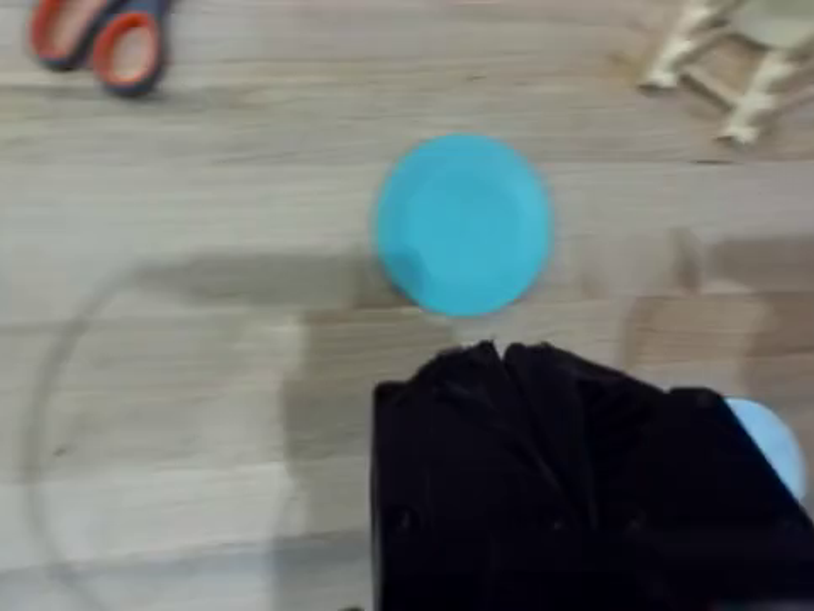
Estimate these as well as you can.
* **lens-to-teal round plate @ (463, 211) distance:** 0.396 metres
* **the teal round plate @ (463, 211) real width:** 0.115 metres
